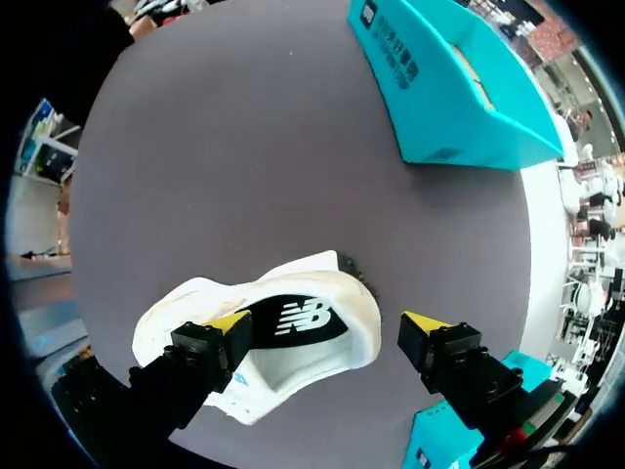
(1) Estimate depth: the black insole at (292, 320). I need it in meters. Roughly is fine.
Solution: 0.17 m.
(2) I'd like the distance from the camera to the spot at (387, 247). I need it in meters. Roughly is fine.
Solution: About 0.23 m.
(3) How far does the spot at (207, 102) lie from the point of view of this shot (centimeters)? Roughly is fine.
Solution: The depth is 20 cm.
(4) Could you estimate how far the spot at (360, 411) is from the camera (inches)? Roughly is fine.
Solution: 9 in or so.
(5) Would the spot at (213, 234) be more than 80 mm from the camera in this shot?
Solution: yes
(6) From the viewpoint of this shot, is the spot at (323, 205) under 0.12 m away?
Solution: no
